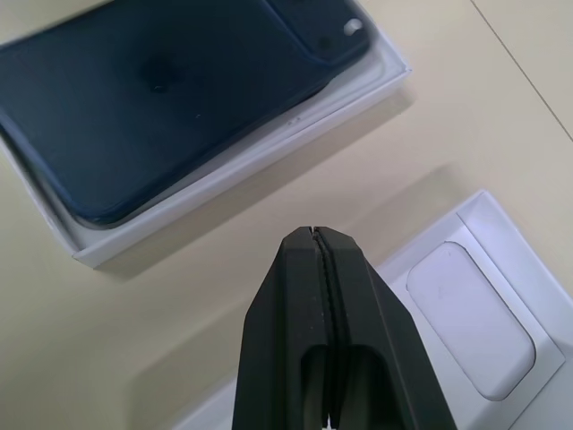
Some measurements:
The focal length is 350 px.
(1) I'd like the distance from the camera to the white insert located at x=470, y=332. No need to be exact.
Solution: 16 centimetres.
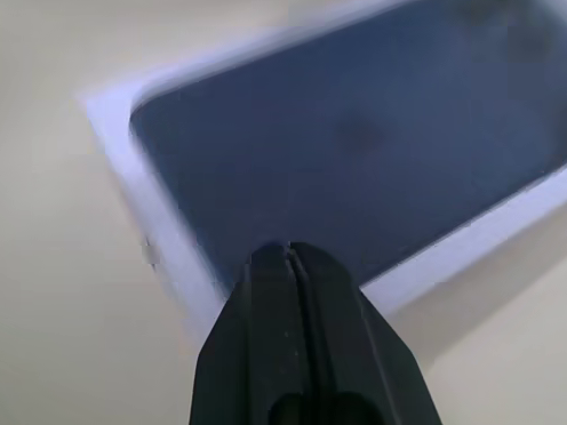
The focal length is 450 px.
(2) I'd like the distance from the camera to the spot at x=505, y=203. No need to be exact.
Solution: 14 centimetres.
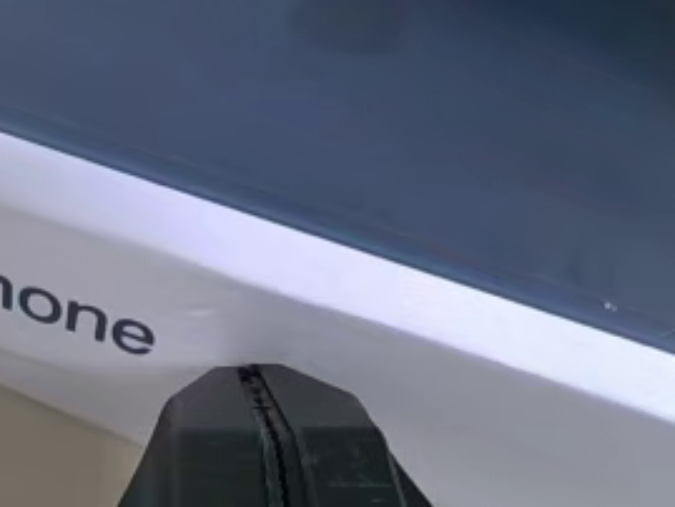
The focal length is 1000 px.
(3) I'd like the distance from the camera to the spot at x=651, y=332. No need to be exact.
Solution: 10 centimetres.
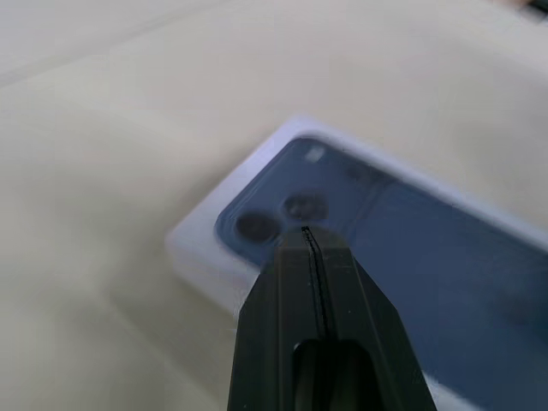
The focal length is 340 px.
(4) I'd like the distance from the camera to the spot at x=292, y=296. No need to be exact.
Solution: 6 centimetres.
